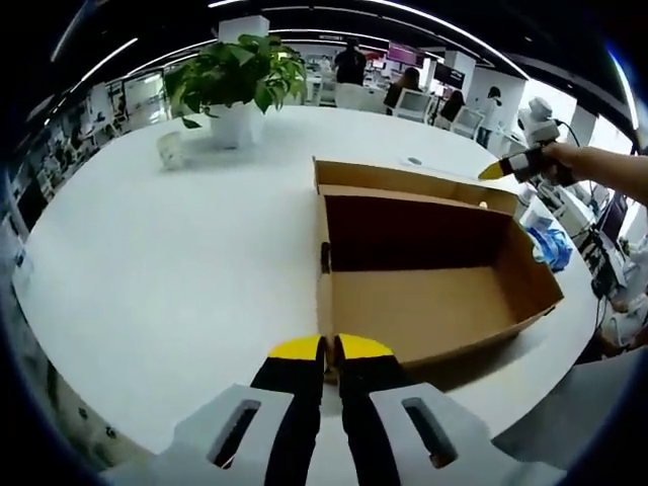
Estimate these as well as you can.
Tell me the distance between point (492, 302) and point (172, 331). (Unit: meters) Approximately 0.404 m.
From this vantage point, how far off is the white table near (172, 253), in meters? Approximately 0.238 m.
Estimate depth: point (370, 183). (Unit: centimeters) Approximately 35.5 cm.
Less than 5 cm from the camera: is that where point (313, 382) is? No.
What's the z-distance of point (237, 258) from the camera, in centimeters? Approximately 24.7 cm.
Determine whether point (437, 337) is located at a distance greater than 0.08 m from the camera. Yes.
